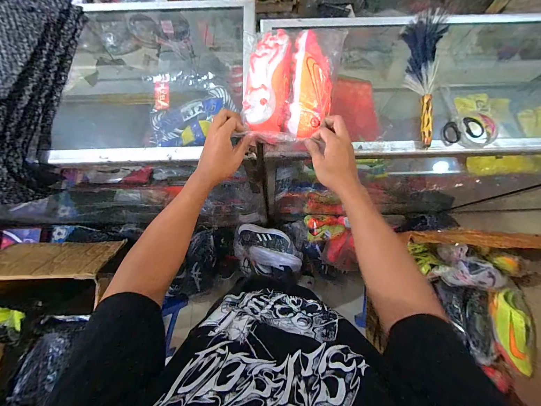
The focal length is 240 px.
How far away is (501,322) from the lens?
826 millimetres

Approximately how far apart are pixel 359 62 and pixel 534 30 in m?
1.222

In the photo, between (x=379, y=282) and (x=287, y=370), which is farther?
(x=379, y=282)

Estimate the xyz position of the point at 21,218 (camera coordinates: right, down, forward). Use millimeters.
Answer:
(-1177, 73, 1152)

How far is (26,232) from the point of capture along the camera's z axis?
3.640 ft

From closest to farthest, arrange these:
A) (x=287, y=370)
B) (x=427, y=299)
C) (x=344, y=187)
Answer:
(x=287, y=370), (x=427, y=299), (x=344, y=187)

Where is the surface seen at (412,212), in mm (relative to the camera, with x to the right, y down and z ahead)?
(756, 49, 1296)

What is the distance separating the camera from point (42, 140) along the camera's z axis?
530 millimetres

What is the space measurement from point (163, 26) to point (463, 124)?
74.61 inches

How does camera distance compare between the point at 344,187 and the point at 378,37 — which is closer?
the point at 344,187

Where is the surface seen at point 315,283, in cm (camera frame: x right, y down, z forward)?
(25.6, 45.7, 137.9)

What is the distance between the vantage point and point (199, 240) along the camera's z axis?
128.7 cm

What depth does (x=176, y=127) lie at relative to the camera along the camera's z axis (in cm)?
61.0

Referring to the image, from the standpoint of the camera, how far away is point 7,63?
0.531 m

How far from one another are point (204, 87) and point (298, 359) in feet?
2.055

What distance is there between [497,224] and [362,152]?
1504 millimetres

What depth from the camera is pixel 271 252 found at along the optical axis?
1.242 metres

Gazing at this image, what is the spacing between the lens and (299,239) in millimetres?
1328

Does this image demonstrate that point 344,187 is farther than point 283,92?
No

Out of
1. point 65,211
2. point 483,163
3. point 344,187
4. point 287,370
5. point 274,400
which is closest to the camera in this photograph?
point 274,400

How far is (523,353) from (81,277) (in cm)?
137.3

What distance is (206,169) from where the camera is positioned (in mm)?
468

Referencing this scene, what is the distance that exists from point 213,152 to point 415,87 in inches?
18.78
